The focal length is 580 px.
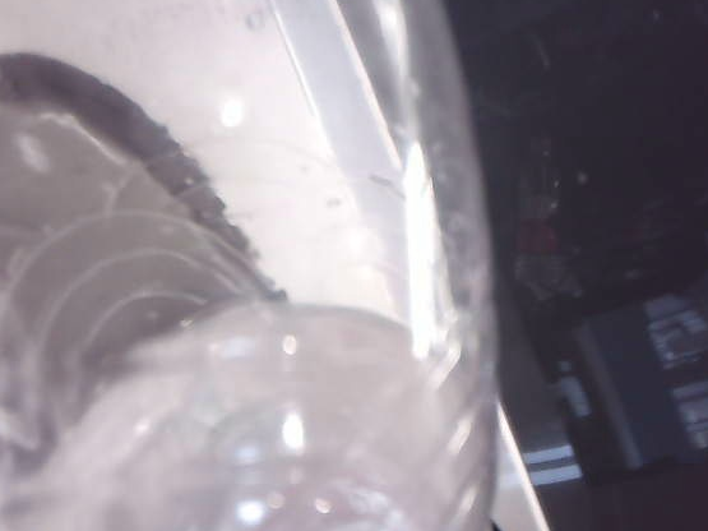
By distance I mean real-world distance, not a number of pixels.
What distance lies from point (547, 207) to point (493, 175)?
0.174ft

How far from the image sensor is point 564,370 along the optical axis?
51.1 cm

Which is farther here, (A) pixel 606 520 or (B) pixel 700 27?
(A) pixel 606 520

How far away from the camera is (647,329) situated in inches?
18.97

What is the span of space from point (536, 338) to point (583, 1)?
27.6cm

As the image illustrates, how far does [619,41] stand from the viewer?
0.44 metres

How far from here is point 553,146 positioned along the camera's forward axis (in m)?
0.47

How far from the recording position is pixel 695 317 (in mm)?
467

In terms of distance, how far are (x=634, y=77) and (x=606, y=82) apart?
0.02 meters

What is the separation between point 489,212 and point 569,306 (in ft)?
0.35

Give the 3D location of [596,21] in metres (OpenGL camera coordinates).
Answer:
(0.186, 0.187, -0.444)

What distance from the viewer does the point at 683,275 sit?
18.23 inches

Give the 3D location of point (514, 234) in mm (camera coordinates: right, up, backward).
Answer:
(139, 27, -498)

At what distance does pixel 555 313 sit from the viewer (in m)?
0.50

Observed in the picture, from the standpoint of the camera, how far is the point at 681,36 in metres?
0.43

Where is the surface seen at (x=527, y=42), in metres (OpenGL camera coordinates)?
(0.138, 0.178, -0.463)

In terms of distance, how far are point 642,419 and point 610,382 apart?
0.137 ft

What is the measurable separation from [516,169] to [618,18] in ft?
0.43

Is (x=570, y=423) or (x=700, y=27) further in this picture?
(x=570, y=423)

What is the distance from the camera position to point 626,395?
499mm
